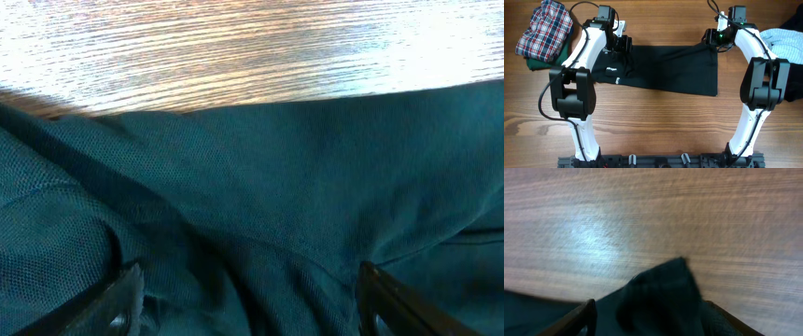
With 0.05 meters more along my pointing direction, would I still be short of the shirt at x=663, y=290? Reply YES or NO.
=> NO
